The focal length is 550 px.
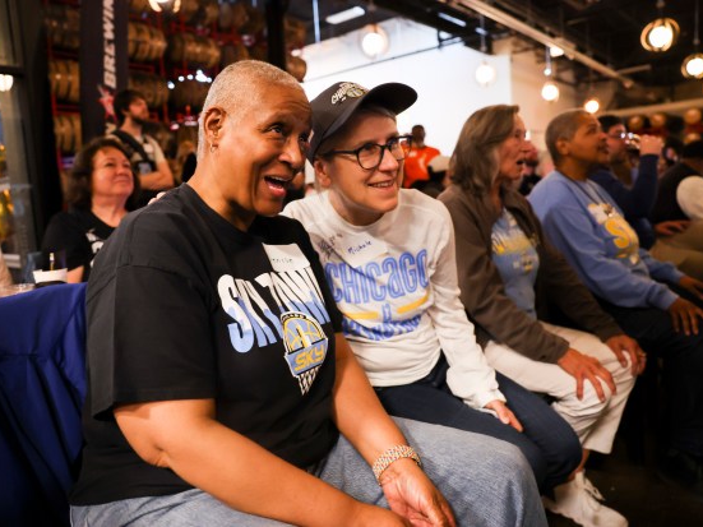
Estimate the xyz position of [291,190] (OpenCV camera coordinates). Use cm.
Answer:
(-51, -62, 470)

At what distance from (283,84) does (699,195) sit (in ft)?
11.0

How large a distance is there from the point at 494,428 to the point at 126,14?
427 centimetres

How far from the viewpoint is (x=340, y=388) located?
1299 millimetres

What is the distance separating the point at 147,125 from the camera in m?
5.48

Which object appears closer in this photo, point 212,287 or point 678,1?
point 212,287

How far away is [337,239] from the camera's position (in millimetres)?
1625

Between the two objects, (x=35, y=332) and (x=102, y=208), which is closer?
(x=35, y=332)

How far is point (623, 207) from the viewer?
3.30 meters

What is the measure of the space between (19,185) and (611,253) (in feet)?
13.9

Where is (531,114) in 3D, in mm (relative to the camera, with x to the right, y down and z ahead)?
(3955, -3284, 12253)

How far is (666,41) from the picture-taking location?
665cm

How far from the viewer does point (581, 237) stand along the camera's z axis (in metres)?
2.52

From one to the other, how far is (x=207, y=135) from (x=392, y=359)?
85cm

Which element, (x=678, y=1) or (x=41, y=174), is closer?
(x=41, y=174)

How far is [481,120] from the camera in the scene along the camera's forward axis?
7.12 ft

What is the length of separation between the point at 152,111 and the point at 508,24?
18.1ft

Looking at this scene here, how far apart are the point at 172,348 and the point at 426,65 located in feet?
40.6

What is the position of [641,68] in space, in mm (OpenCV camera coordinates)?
(7211, -4863, 13927)

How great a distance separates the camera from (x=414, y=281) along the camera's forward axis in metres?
1.67

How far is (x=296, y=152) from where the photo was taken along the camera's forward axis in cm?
116

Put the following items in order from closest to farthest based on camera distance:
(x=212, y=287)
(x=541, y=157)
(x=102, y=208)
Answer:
(x=212, y=287), (x=102, y=208), (x=541, y=157)

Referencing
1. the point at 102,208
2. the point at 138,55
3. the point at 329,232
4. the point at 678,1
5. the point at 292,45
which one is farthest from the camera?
the point at 678,1
